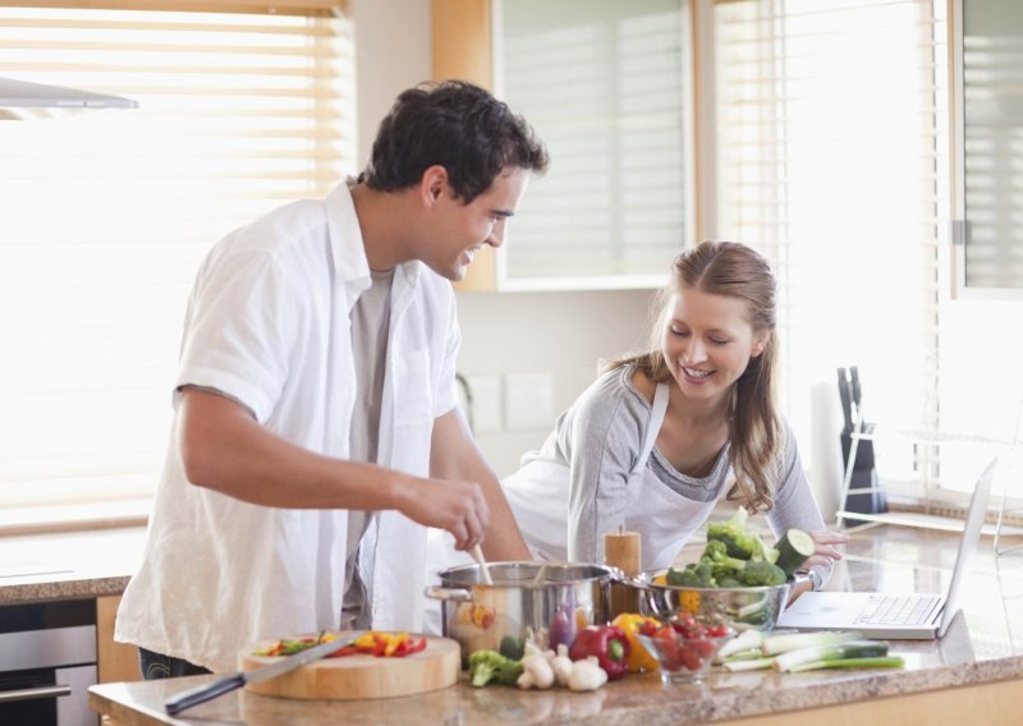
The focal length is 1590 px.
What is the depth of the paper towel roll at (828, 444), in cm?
370.7
